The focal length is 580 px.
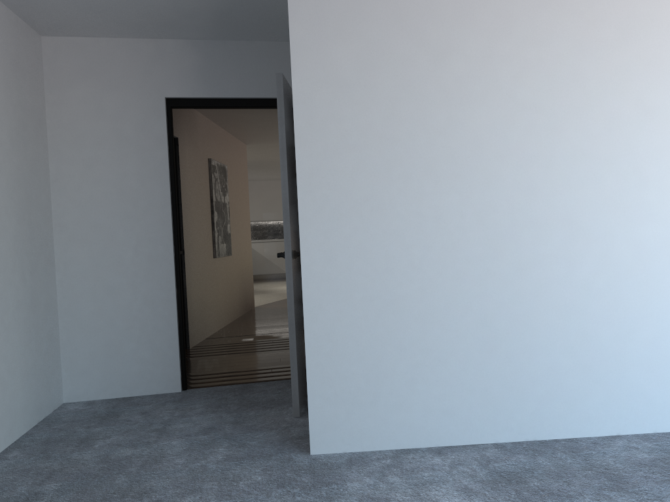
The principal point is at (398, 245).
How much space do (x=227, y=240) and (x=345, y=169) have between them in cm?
488

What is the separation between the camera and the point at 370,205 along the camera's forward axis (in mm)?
2808

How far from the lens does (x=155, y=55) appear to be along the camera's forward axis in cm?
404

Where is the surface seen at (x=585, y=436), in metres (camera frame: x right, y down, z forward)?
(0.94, 0.96, 2.89)

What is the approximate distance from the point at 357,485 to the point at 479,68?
201 centimetres

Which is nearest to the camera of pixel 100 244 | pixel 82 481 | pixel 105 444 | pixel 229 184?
pixel 82 481

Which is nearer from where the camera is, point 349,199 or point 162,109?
point 349,199

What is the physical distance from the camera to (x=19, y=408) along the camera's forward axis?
329 cm

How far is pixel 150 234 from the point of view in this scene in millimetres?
4047

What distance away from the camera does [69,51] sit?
3921mm

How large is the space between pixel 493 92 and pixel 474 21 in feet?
1.16

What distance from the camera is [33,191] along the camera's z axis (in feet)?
11.9

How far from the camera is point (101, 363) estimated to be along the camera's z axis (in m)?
3.99

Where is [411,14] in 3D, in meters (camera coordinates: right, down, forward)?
(0.07, -1.13, 2.80)

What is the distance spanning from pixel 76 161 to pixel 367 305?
2.49 metres

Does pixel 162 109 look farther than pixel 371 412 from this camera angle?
Yes

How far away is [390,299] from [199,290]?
12.8ft

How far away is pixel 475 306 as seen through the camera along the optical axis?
2848 millimetres

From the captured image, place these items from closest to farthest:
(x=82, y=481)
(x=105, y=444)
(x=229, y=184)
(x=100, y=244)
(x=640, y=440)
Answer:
(x=82, y=481) → (x=640, y=440) → (x=105, y=444) → (x=100, y=244) → (x=229, y=184)

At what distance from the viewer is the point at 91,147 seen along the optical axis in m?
3.96

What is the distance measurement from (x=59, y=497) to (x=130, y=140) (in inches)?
95.2

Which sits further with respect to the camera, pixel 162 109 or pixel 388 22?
pixel 162 109

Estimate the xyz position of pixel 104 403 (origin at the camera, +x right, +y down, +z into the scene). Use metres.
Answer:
(-1.99, 1.07, 3.89)
